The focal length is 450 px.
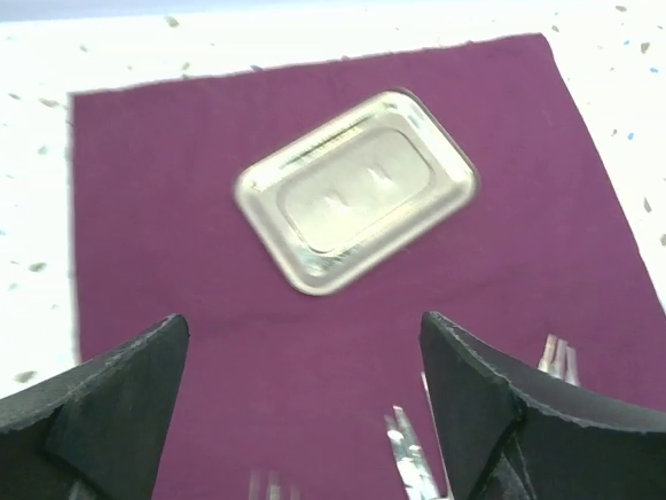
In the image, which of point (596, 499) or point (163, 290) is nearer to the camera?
point (596, 499)

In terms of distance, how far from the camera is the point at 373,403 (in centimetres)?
43.6

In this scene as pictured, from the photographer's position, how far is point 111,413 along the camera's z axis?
9.4 centimetres

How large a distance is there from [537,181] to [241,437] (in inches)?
16.87

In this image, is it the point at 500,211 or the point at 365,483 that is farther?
the point at 500,211

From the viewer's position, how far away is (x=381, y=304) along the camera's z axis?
1.526ft

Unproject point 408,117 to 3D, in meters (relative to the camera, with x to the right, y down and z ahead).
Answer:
(0.091, -0.159, 0.536)

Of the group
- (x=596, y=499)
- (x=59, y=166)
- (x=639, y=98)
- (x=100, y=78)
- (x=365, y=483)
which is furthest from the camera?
(x=639, y=98)

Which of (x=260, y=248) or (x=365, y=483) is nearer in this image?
(x=365, y=483)

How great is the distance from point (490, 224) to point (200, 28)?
42.8 centimetres

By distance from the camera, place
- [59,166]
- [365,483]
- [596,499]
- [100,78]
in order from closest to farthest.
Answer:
1. [596,499]
2. [365,483]
3. [59,166]
4. [100,78]

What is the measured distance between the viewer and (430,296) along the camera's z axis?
47.2cm

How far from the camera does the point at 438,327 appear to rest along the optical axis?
0.130 m

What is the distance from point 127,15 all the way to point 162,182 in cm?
23.8

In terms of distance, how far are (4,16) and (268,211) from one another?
40.8 cm

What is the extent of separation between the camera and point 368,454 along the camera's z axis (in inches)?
16.59

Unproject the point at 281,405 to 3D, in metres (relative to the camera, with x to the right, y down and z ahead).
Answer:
(-0.050, 0.149, 0.429)

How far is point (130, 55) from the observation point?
0.533 m

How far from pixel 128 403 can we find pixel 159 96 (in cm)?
49.5

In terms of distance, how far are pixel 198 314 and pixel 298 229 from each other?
13.5 centimetres

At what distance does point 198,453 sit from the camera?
411 mm

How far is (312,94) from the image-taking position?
1.756 feet

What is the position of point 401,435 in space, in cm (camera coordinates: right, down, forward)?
(6.6, 17.8, 42.9)
